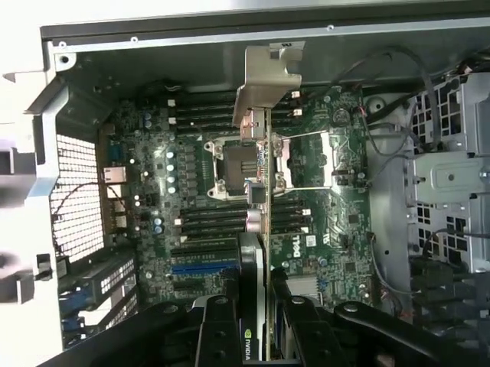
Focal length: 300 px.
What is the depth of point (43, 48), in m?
0.207
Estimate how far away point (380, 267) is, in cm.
37.7
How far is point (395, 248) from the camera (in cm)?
38.1
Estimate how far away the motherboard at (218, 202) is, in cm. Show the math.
True span ≈ 30.1 cm
Edges: (112, 212), (367, 189)
Span in the image = sqrt((367 - 112)^2 + (212 - 189)^2) = 256 px
Distance = focal length * true span / span in the image = 300 * 30.1 / 256 = 35.3 cm
